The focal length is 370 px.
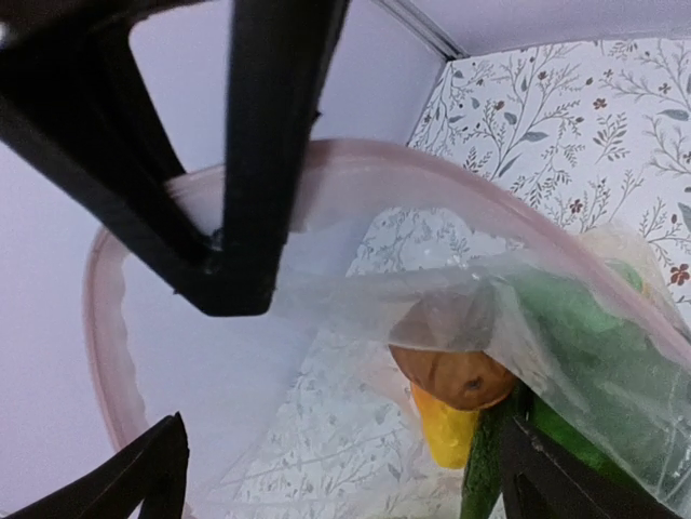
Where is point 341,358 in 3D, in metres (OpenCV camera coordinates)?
(-0.001, 0.153, 0.530)

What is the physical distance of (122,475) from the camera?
0.197 feet

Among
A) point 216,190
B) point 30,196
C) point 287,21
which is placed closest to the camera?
point 287,21

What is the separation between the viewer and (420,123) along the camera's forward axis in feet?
1.90

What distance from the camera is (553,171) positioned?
0.34 metres

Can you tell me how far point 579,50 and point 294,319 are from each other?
0.58m

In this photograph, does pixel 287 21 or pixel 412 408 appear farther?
pixel 412 408

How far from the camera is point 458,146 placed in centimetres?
48.4

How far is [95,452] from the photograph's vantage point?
1.587 feet

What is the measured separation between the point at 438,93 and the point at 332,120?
188mm

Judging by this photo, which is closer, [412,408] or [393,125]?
[412,408]

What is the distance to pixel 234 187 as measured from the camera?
0.05 metres

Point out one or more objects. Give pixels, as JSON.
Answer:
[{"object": "green cucumber", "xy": [486, 481]}]

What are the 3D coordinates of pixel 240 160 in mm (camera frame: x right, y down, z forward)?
(-14, -13, 47)

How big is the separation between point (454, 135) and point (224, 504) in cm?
82.5

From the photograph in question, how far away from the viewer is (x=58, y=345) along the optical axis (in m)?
0.43

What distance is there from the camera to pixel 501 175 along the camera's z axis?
1.323ft

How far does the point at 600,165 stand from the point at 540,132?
0.10 m
